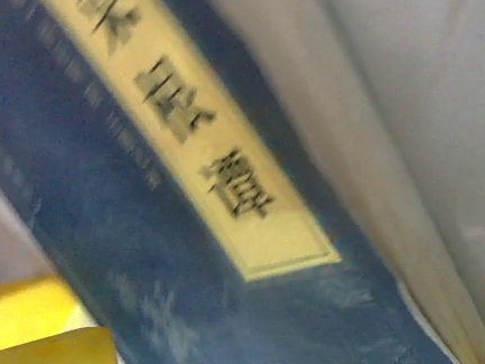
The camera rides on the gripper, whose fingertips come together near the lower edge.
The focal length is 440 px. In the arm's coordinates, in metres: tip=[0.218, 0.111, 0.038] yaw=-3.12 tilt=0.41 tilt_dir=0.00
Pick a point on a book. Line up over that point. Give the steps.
Book: pixel (286, 305)
Going straight down, the gripper lands at: (324, 309)
Offset right in the image ~ -0.010 m
Offset up in the image ~ -0.003 m
Image right, in the arm's axes = (cos(yaw), sin(yaw)) = (cos(-3.12), sin(-3.12)) = (-1.000, -0.022)
Image up, in the arm's axes = (-sin(yaw), cos(yaw)) = (0.022, -1.000)
Move = offset right * image right + offset up * image up = -0.010 * (-1.000, -0.022) + (-0.003) * (0.022, -1.000) = (0.010, 0.003) m
Goal = tip + move = (0.218, 0.111) + (0.010, 0.003) = (0.228, 0.114) m
Length of the move = sqrt(0.010**2 + 0.003**2) = 0.010 m
Lined up before the move (within 0.02 m)? 0.010 < 0.02, so yes
